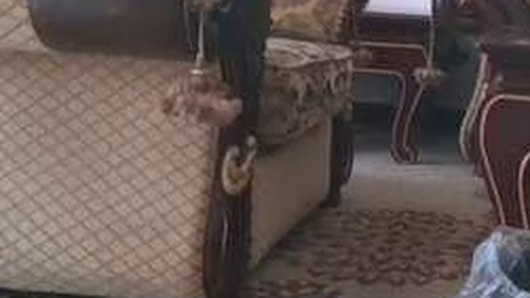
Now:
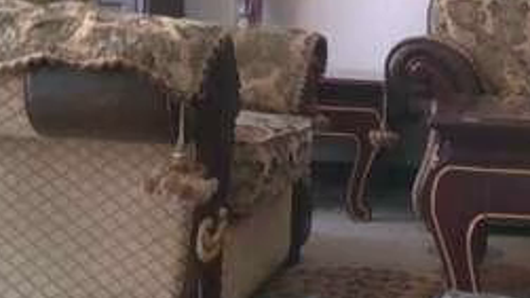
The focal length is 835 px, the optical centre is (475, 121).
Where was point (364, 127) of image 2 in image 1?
[409, 64]
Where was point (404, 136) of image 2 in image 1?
[452, 74]
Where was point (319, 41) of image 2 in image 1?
out of view
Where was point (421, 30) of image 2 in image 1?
out of view
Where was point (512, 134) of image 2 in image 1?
out of view
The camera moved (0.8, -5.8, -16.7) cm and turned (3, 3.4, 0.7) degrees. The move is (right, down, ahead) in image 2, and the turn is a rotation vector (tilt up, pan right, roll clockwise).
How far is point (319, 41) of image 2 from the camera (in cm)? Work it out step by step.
Match in image 1: out of view, so can't triangulate
Estimated depth ≈ 236.3 cm
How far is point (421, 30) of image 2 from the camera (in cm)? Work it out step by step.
Match in image 1: out of view, so can't triangulate
Estimated depth ≈ 373.5 cm
